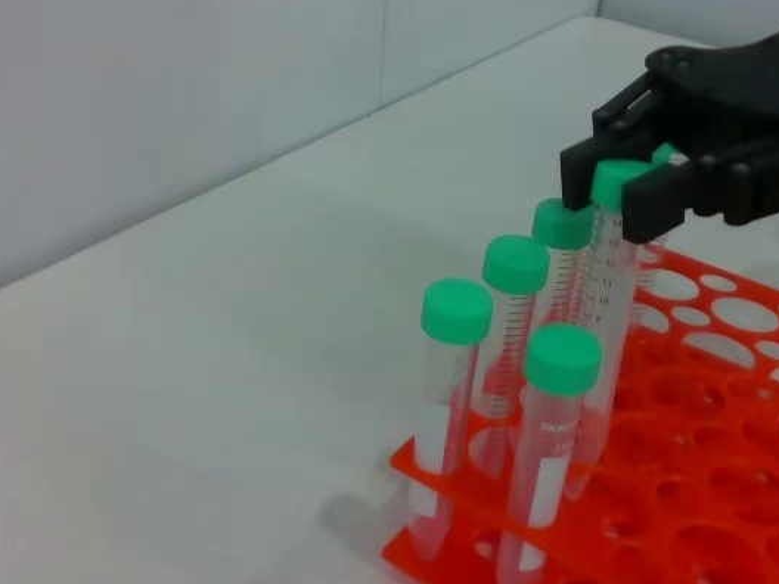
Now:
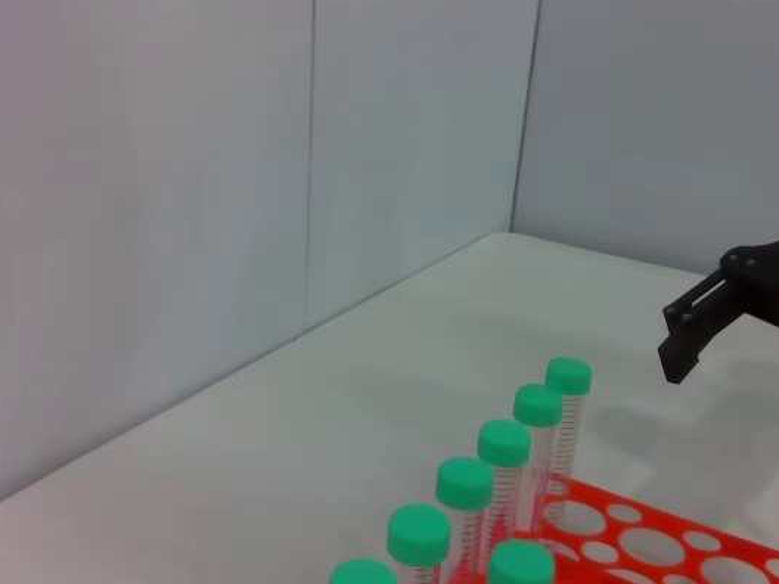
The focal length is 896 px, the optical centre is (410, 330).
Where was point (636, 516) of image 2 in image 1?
[731, 287]
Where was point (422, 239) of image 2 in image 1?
[505, 17]
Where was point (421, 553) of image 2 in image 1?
[518, 280]
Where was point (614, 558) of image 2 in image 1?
[705, 322]
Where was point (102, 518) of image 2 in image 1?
[180, 268]
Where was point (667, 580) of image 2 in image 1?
[760, 345]
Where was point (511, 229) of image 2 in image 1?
[598, 13]
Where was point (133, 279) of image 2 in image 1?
[206, 25]
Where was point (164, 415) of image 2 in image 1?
[238, 178]
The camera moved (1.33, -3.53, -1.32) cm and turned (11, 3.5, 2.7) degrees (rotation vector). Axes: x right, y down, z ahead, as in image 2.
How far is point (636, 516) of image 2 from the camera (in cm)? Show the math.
In image 1: (731, 287)
Lens distortion: small
Corrected for the turn = (731, 287) rotated by (-11, -3.5, -2.7) degrees = (674, 445)
Shift in y = 445 − 516 = -71 px
Pixels from centre = 445 − 330 = 115 px
Depth = (focal length × move down − pixels from centre × move ahead) ÷ shift = (896 × (-3.53) − 115 × (-1.32)) ÷ (-71) = (-3162.88 − (-151.8)) ÷ (-71) = -3011.08 ÷ (-71) = 42.4 cm
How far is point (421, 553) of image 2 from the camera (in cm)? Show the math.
In image 1: (518, 280)
Lens distortion: small
Corrected for the turn = (518, 280) rotated by (-11, -3.5, -2.7) degrees = (465, 449)
Shift in y = 449 − 553 = -104 px
Pixels from centre = 449 − 330 = 119 px
Depth = (focal length × move down − pixels from centre × move ahead) ÷ shift = (896 × (-3.53) − 119 × (-1.32)) ÷ (-104) = (-3162.88 − (-157.08)) ÷ (-104) = -3005.8 ÷ (-104) = 28.9 cm
